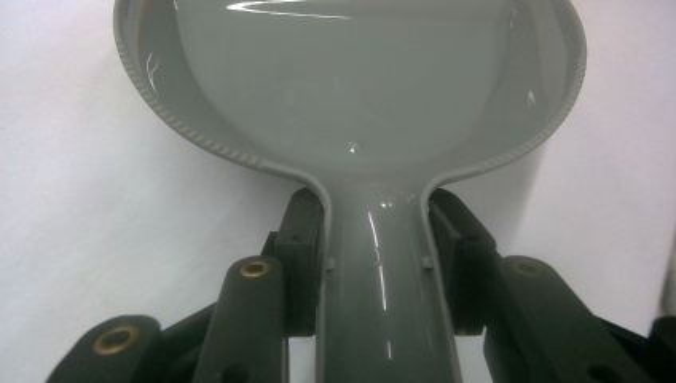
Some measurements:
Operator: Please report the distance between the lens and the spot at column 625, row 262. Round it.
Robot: About 15 centimetres
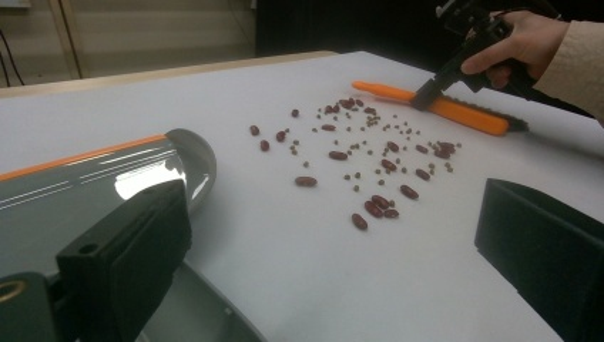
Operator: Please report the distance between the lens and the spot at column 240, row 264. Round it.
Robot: About 18 centimetres
